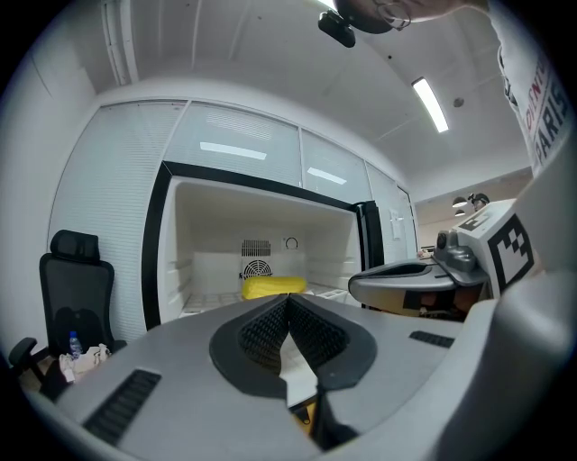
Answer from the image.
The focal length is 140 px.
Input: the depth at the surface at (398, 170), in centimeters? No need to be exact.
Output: ~244 centimeters.
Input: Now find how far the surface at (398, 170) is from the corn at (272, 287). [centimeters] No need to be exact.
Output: ~364 centimeters.
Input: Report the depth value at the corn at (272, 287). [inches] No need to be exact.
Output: ~9 inches.
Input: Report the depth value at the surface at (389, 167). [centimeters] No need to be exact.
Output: ~215 centimeters.
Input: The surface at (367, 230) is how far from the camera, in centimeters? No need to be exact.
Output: ~30 centimeters.
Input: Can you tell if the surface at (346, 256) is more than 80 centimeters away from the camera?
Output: No.
